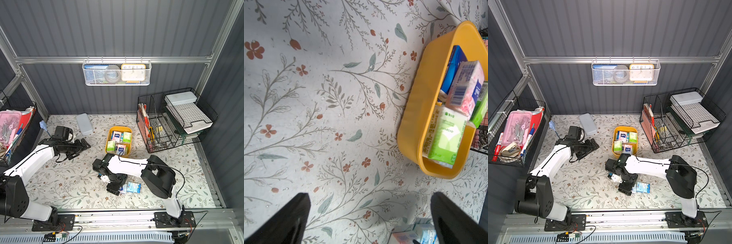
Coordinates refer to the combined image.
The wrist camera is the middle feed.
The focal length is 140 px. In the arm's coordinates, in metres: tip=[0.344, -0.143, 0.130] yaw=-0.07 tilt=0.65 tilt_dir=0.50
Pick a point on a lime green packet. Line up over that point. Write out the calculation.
Lime green packet: at (443, 137)
Spot straight below the gripper: (324, 150)
Offset right in the image ≈ 0.140 m
Offset up in the image ≈ 0.017 m
Image right, in the arm's axes = (cos(yaw), sin(yaw)) = (cos(-0.07), sin(-0.07)) = (0.998, -0.070)
Image up, in the arm's axes = (-sin(yaw), cos(yaw)) = (0.070, 0.998)
Move = offset right × image right + offset up × image up = 0.140 × (0.998, -0.070) + 0.017 × (0.070, 0.998) = (0.141, 0.007) m
Goal = tip + move = (0.344, -0.143) + (0.141, 0.007) = (0.485, -0.136) m
Distance to move = √(0.141² + 0.007²) = 0.141 m
Already lined up (within 0.02 m)? 0.141 ≥ 0.02, so no
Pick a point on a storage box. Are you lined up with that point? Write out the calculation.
Storage box: at (415, 105)
Spot straight below the gripper: (324, 150)
Offset right in the image ≈ 0.142 m
Offset up in the image ≈ 0.056 m
Image right, in the arm's axes = (cos(yaw), sin(yaw)) = (cos(-0.07), sin(-0.07)) = (0.998, -0.070)
Image up, in the arm's axes = (-sin(yaw), cos(yaw)) = (0.070, 0.998)
Move = offset right × image right + offset up × image up = 0.142 × (0.998, -0.070) + 0.056 × (0.070, 0.998) = (0.146, 0.046) m
Goal = tip + move = (0.344, -0.143) + (0.146, 0.046) = (0.490, -0.097) m
Distance to move = √(0.146² + 0.046²) = 0.153 m
Lined up (within 0.02 m)? 0.153 ≥ 0.02, so no
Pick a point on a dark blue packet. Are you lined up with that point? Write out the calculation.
Dark blue packet: at (453, 65)
Spot straight below the gripper: (324, 150)
Offset right in the image ≈ 0.189 m
Offset up in the image ≈ 0.116 m
Image right, in the arm's axes = (cos(yaw), sin(yaw)) = (cos(-0.07), sin(-0.07)) = (0.998, -0.070)
Image up, in the arm's axes = (-sin(yaw), cos(yaw)) = (0.070, 0.998)
Move = offset right × image right + offset up × image up = 0.189 × (0.998, -0.070) + 0.116 × (0.070, 0.998) = (0.197, 0.103) m
Goal = tip + move = (0.344, -0.143) + (0.197, 0.103) = (0.541, -0.040) m
Distance to move = √(0.197² + 0.103²) = 0.222 m
Lined up (within 0.02 m)? 0.222 ≥ 0.02, so no
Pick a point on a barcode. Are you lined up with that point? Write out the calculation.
Barcode: at (463, 89)
Spot straight below the gripper: (324, 150)
Offset right in the image ≈ 0.184 m
Offset up in the image ≈ 0.079 m
Image right, in the arm's axes = (cos(yaw), sin(yaw)) = (cos(-0.07), sin(-0.07)) = (0.998, -0.070)
Image up, in the arm's axes = (-sin(yaw), cos(yaw)) = (0.070, 0.998)
Move = offset right × image right + offset up × image up = 0.184 × (0.998, -0.070) + 0.079 × (0.070, 0.998) = (0.189, 0.066) m
Goal = tip + move = (0.344, -0.143) + (0.189, 0.066) = (0.533, -0.077) m
Distance to move = √(0.189² + 0.066²) = 0.200 m
Lined up (within 0.02 m)? 0.200 ≥ 0.02, so no
